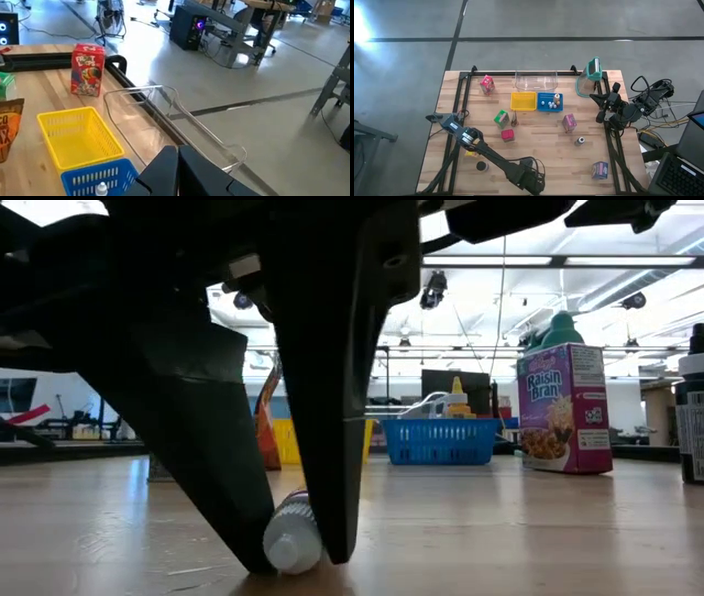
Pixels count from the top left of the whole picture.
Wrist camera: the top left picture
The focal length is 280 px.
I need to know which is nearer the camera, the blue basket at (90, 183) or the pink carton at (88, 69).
blue basket

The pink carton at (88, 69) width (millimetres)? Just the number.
74

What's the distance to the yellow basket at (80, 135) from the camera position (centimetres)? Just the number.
56.5

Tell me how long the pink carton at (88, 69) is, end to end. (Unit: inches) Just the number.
5.0

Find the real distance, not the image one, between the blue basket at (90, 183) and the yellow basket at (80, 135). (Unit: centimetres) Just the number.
15.2

